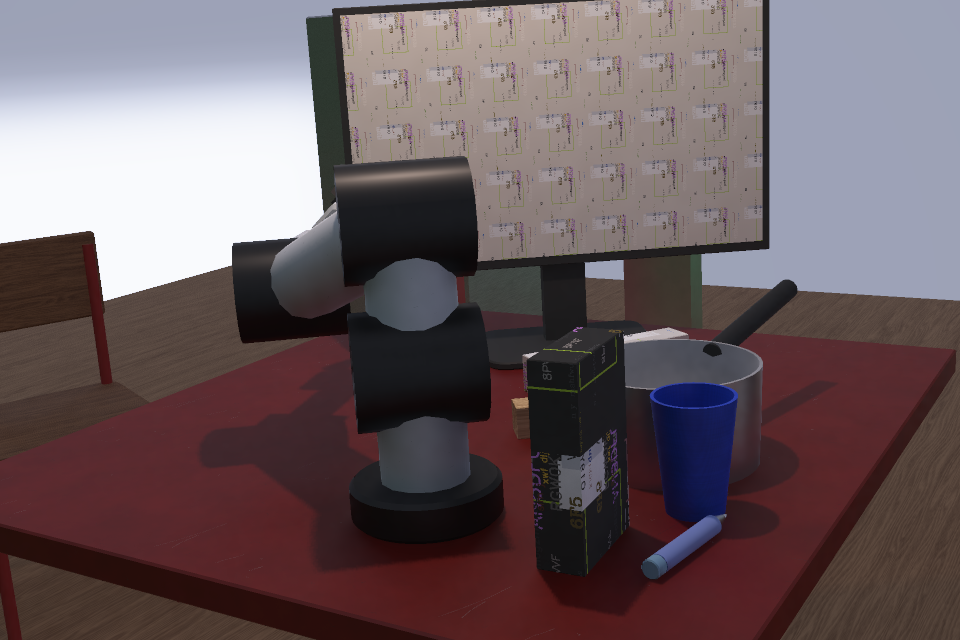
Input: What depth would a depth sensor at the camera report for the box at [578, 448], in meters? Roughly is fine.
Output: 0.9 m.
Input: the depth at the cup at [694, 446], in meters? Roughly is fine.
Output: 0.9 m.
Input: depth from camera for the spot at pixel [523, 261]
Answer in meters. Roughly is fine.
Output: 1.5 m.
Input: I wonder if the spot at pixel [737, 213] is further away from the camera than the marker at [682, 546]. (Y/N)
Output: Y.
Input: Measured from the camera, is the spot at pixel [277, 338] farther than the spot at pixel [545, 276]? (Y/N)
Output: N.
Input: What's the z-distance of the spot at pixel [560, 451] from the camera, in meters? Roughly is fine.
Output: 0.9 m.
